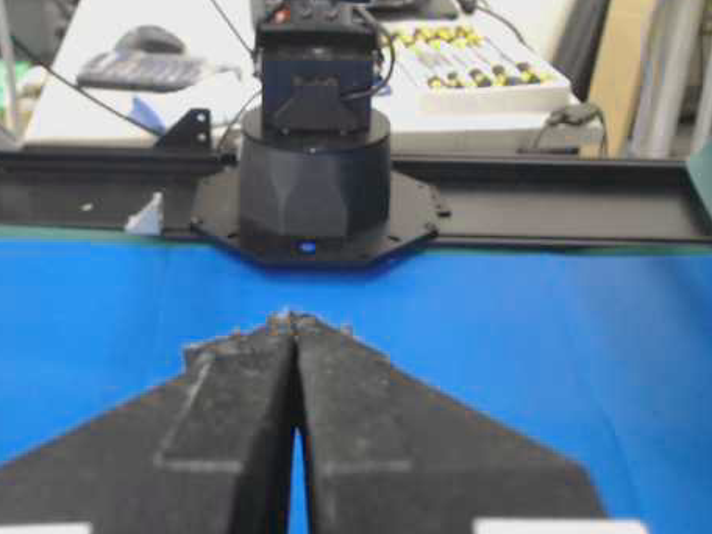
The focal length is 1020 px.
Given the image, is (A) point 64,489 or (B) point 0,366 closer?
(A) point 64,489

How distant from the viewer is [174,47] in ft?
4.316

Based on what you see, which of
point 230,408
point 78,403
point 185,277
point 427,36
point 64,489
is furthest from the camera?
point 427,36

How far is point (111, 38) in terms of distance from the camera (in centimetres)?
136.9

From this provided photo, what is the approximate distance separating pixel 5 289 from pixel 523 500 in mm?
704

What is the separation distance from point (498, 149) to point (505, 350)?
517 mm

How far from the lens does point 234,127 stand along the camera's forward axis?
1002mm

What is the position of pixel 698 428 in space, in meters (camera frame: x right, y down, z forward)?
(0.209, 0.099, 0.627)

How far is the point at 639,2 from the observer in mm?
2778

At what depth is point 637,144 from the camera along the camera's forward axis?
9.639 feet

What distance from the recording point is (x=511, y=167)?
945 mm

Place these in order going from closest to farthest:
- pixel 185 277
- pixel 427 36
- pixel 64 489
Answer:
pixel 64 489, pixel 185 277, pixel 427 36

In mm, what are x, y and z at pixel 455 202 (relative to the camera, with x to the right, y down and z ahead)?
(87, -57, 899)

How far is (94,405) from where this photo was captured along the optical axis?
2.013ft

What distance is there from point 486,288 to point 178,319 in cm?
23.0

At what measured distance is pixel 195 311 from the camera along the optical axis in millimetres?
715

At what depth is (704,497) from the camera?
1.874ft

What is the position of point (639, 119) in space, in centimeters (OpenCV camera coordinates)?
(79.7, -41.5, 291.5)

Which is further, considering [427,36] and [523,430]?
[427,36]

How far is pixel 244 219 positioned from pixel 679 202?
395mm

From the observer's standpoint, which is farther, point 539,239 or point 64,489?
point 539,239

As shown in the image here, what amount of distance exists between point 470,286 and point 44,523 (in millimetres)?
704

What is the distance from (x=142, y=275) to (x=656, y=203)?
460 mm
